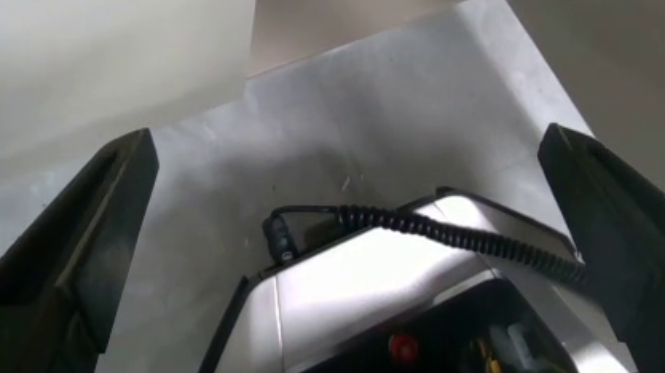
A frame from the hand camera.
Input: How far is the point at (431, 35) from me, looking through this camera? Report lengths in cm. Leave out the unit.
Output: 75.0
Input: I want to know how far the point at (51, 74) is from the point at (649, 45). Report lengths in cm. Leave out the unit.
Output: 53.5
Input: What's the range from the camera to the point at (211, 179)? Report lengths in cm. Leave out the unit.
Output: 69.2
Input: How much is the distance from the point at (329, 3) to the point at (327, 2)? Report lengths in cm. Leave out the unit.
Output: 0.3
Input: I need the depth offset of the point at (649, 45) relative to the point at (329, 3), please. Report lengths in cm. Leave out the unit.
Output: -9.3
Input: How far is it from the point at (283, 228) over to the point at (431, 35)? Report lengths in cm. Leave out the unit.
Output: 39.2
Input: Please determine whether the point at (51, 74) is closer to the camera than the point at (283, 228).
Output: yep
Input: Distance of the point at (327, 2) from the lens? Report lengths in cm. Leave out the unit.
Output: 61.1
